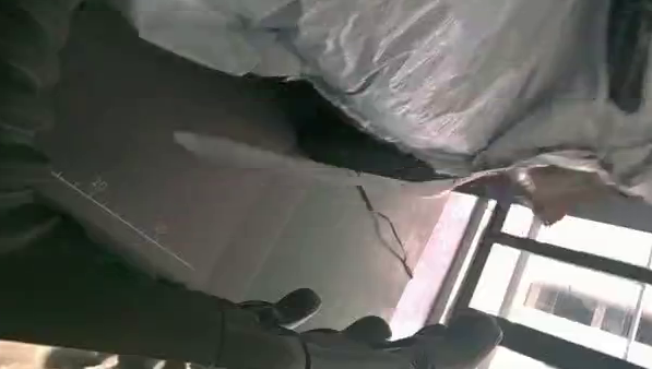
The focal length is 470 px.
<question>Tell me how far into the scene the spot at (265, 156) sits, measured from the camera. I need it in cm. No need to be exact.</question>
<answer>37 cm</answer>
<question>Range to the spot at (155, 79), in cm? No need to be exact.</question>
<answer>28 cm</answer>
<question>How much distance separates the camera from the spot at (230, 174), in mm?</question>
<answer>343 mm</answer>
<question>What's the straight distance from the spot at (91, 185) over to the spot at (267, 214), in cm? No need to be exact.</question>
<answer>15 cm</answer>
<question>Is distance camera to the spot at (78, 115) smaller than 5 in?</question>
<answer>no</answer>
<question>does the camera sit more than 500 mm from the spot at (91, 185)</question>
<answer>no</answer>
